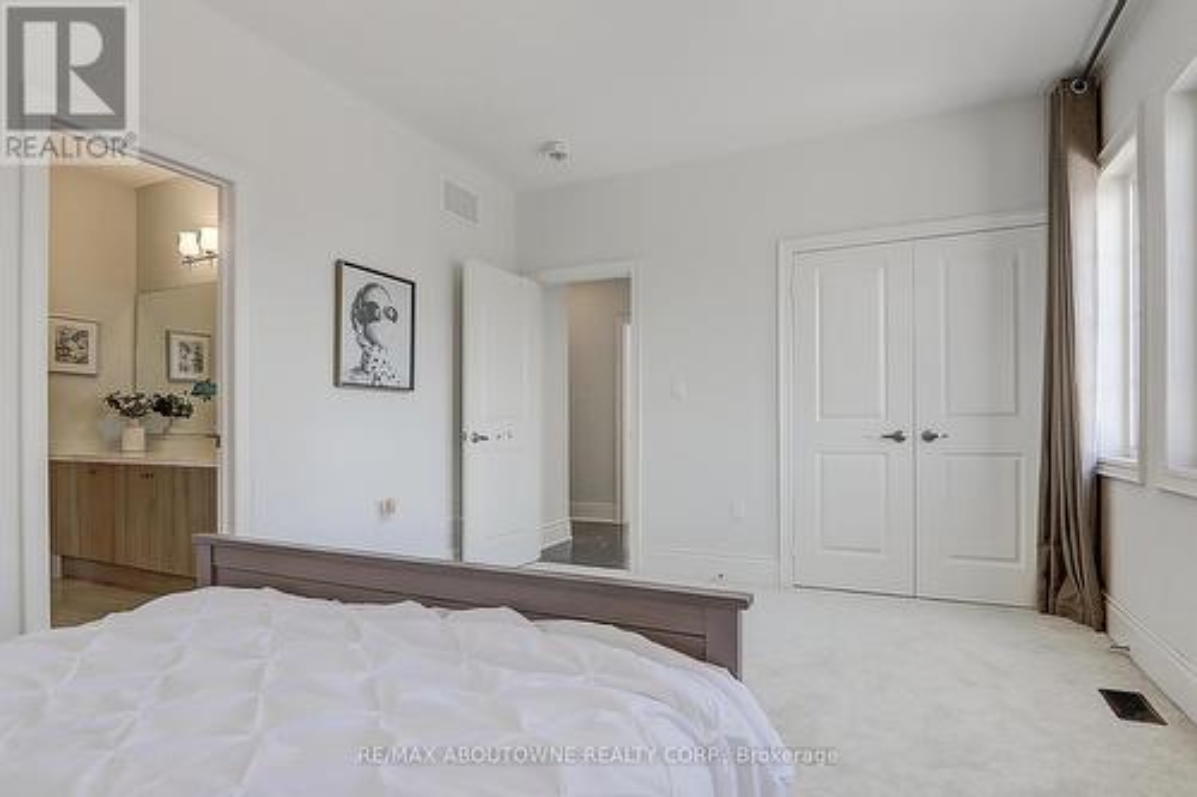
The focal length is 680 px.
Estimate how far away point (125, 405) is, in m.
4.465
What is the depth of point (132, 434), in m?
4.352
